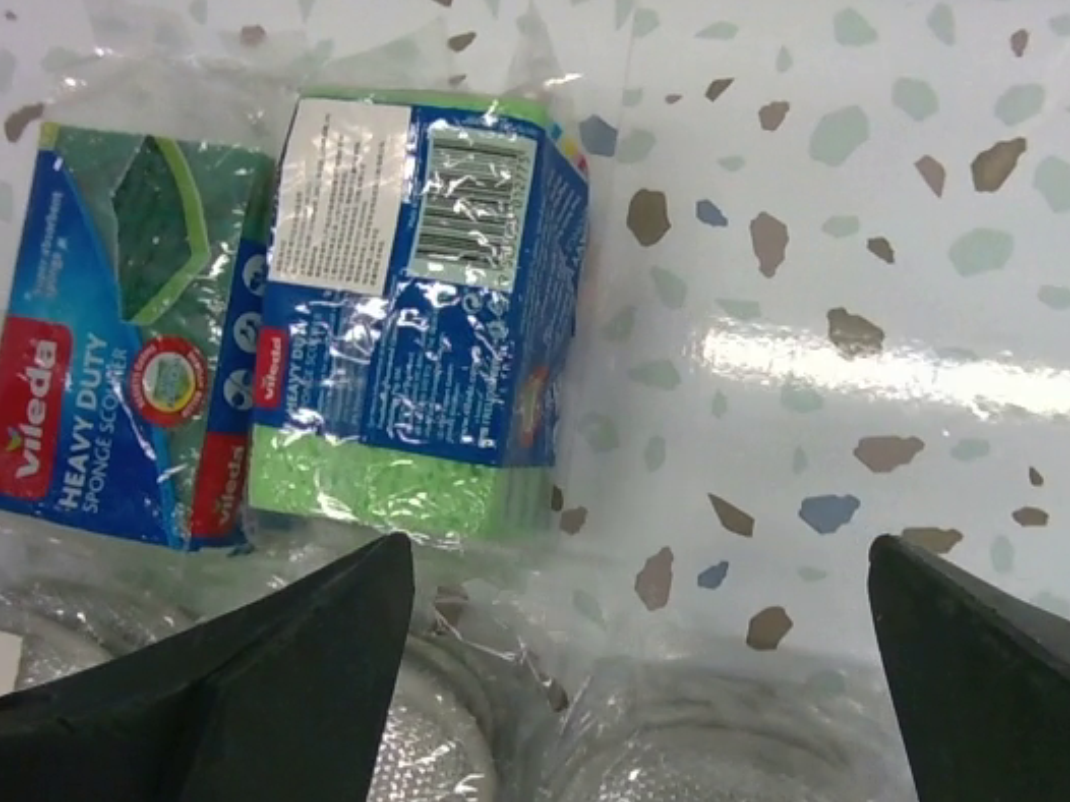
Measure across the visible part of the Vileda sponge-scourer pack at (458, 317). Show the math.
Physical span ~ 8.3 cm
Edge pixels: (267, 293), (572, 332)
Apparent span = sqrt((572 - 267)**2 + (332 - 293)**2) = 307 px
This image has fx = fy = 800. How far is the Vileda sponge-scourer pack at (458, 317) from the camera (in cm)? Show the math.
Depth = focal length * physical span / apparent span = 800 * 8.3 / 307 = 21.6 cm
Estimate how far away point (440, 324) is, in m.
0.206
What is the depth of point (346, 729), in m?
0.117
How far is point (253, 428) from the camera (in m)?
0.216
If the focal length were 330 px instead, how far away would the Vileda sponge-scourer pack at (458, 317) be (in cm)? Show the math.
Depth = focal length * physical span / apparent span = 330 * 8.3 / 307 = 8.9 cm
